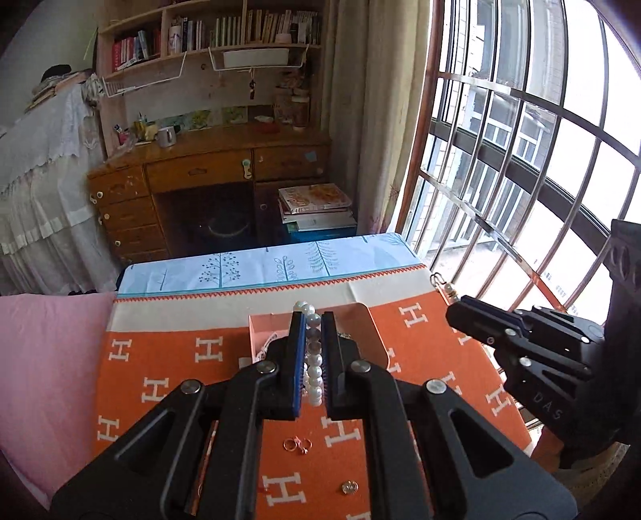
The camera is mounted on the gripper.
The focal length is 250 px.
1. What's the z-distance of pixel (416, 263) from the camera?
Estimated at 0.509 meters.
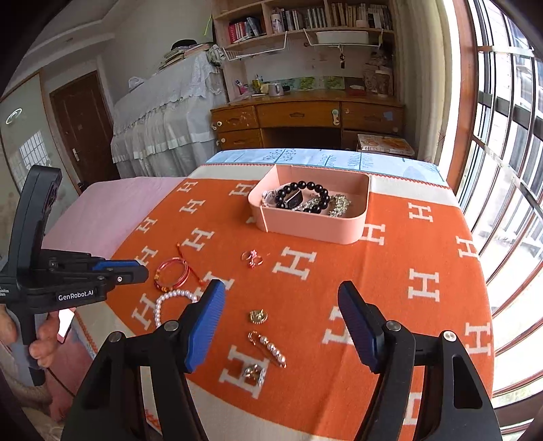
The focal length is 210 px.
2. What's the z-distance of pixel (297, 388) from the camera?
Estimated at 0.156 meters.
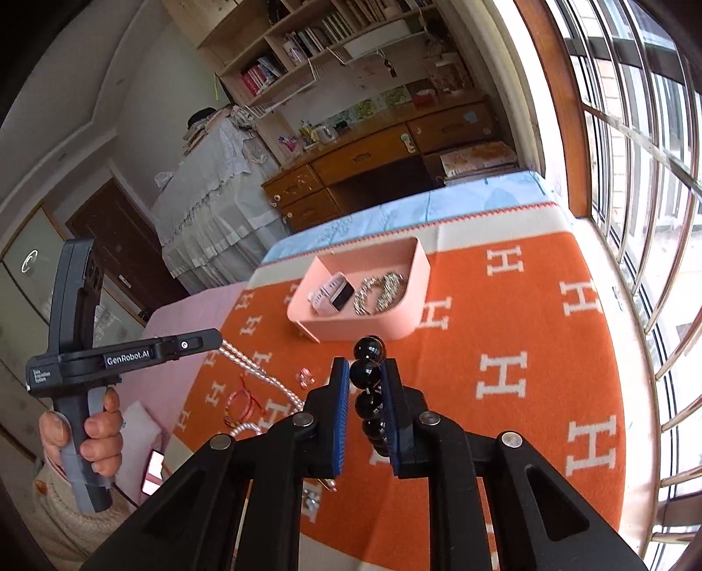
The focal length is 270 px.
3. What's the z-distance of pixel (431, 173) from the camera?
Estimated at 1.023 meters.
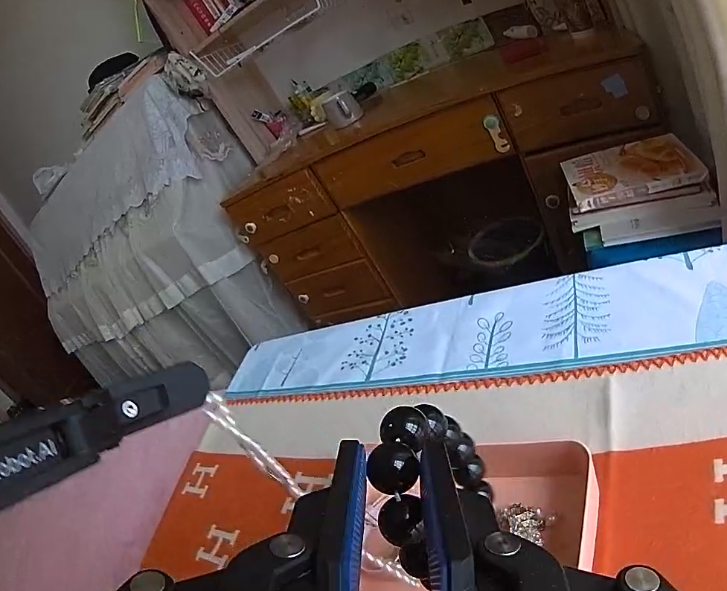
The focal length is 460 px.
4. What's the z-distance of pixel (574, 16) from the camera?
Estimated at 0.857 meters.
